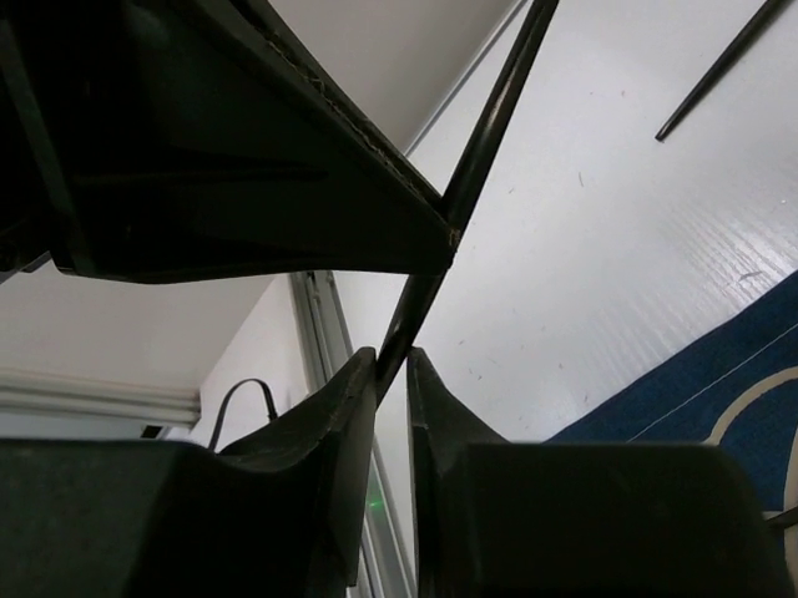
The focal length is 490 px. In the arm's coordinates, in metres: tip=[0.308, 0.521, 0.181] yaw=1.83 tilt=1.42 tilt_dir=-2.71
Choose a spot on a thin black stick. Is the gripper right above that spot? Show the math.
Thin black stick: pixel (722, 70)
Where the gripper would land: (390, 358)
Gap right in the image ≈ 0.088 m
Gap up in the image ≈ 0.171 m
Image right, in the arm's axes = (cos(yaw), sin(yaw)) = (cos(1.83), sin(1.83)) = (-0.256, 0.967)
Image up, in the arm's axes = (-sin(yaw), cos(yaw)) = (-0.967, -0.256)
Move = gap right × image right + gap up × image up = 0.088 × (-0.256, 0.967) + 0.171 × (-0.967, -0.256) = (-0.188, 0.041) m
New position = tip + move = (0.308, 0.521) + (-0.188, 0.041) = (0.120, 0.562) m
Distance to move = √((-0.188)² + 0.041²) = 0.192 m
Lined up (within 0.02 m)? 0.192 ≥ 0.02, so no
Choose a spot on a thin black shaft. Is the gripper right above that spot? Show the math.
Thin black shaft: pixel (480, 150)
Where the gripper would land: (390, 358)
Gap right in the image ≈ 0.060 m
Gap up in the image ≈ 0.027 m
Image right, in the arm's axes = (cos(yaw), sin(yaw)) = (cos(1.83), sin(1.83)) = (-0.256, 0.967)
Image up, in the arm's axes = (-sin(yaw), cos(yaw)) = (-0.967, -0.256)
Move = gap right × image right + gap up × image up = 0.060 × (-0.256, 0.967) + 0.027 × (-0.967, -0.256) = (-0.041, 0.051) m
New position = tip + move = (0.308, 0.521) + (-0.041, 0.051) = (0.267, 0.572) m
Distance to move = √((-0.041)² + 0.051²) = 0.065 m
Lined up (within 0.02 m)? 0.065 ≥ 0.02, so no
